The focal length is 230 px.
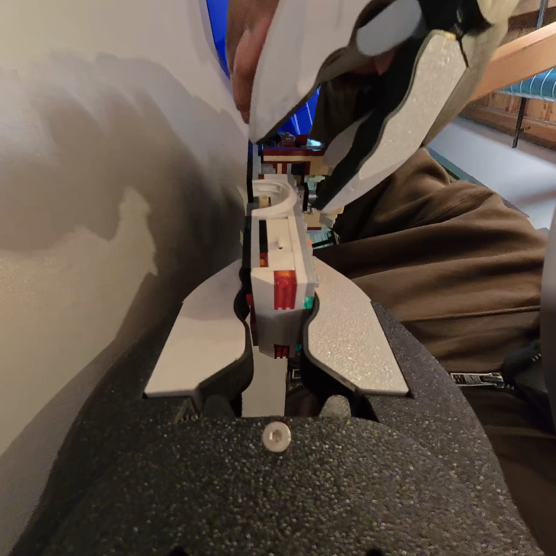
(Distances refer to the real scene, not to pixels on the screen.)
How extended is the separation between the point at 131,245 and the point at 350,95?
0.594 feet

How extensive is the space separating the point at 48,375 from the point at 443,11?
20.5 centimetres

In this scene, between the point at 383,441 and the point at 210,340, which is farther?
the point at 210,340

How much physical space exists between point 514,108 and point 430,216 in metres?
4.733

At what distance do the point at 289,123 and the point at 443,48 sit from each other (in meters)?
0.296

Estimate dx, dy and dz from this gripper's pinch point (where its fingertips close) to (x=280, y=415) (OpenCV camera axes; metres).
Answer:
(0.003, 0.137, 0.071)

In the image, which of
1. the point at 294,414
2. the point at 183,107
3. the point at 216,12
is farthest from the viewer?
the point at 216,12

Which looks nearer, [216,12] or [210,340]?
[210,340]

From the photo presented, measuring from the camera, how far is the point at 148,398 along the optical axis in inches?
2.40

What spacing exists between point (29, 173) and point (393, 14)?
16.7cm

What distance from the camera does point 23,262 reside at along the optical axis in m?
0.074

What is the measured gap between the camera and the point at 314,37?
7.5 cm

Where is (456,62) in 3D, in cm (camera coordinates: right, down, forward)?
(7.9, -9.5, 10.3)

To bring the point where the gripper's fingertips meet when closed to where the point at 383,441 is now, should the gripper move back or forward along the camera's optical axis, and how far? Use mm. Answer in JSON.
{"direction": "back", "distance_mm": 95}

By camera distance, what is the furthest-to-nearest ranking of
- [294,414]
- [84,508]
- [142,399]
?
[294,414], [142,399], [84,508]

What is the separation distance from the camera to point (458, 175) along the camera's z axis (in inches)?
115.17

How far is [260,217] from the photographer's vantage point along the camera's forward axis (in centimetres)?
10.4

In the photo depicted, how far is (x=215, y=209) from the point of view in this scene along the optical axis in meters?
0.193

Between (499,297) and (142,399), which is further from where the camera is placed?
(499,297)

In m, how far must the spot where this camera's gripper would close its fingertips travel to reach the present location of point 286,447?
0.106

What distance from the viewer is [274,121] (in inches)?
3.26

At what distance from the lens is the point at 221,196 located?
20.6 cm

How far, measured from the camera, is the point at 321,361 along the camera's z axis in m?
0.070

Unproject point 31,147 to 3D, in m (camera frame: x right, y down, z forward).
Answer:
(-0.088, -0.047, 0.083)

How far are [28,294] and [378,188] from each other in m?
0.377

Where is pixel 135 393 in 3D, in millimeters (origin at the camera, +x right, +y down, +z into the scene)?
(-38, 31, 62)

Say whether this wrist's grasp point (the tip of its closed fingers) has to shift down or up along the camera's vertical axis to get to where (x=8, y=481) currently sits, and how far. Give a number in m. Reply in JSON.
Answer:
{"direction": "down", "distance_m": 0.063}
